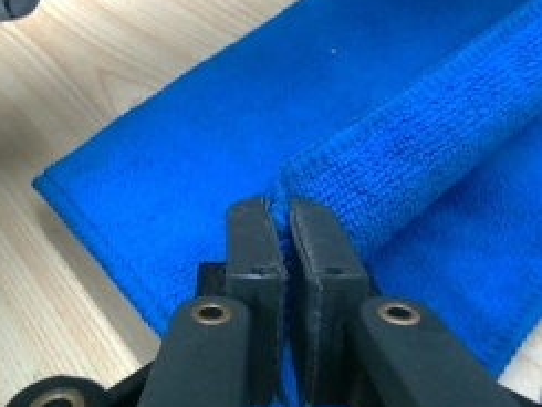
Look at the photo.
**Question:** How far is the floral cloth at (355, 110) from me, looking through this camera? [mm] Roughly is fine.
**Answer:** No floral cloth in view, so I can't say.

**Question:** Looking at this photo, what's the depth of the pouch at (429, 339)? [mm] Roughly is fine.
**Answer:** I can't see the pouch here.

**Question:** How far from the camera would you say the cloth at (474, 107) is? [mm] Roughly is fine.
**Answer:** 144 mm.

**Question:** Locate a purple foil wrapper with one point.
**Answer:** I don't see the purple foil wrapper anywhere in the frame.

